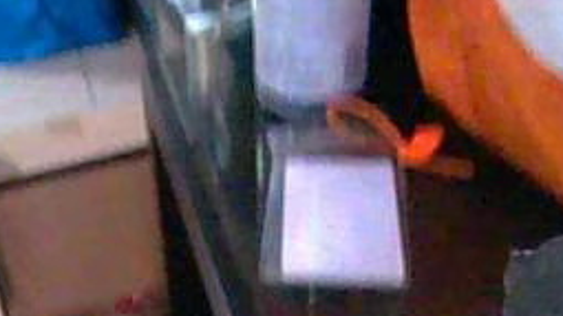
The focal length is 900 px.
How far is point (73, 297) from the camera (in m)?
0.878
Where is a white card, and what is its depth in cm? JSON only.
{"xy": [338, 197], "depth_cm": 41.6}
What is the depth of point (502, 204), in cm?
40.5
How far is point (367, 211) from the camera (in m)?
0.408
